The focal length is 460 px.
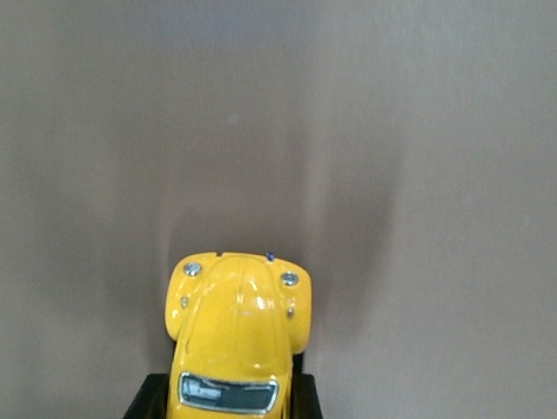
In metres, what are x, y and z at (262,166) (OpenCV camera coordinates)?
(-0.005, -0.014, 0.155)

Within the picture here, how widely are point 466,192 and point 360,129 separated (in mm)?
41

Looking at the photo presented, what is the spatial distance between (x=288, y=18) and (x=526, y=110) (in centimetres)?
8.2

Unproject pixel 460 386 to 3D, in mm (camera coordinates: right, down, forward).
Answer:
(64, 63, 161)

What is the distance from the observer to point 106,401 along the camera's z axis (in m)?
0.166

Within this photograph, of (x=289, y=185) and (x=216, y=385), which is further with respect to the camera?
(x=289, y=185)

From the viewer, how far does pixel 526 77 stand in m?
0.150

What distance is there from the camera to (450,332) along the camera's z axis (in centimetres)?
15.9

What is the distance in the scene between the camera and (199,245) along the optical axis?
0.159m

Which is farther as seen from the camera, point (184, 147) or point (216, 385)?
point (184, 147)

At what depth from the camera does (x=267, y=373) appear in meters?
0.135

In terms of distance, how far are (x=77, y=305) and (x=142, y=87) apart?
8.1 cm

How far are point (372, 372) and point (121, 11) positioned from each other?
5.91 inches

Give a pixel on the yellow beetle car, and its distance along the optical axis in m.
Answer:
(235, 392), 0.134 m

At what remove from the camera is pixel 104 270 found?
0.161m

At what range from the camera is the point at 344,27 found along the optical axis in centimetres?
15.1

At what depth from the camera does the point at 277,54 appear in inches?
5.99
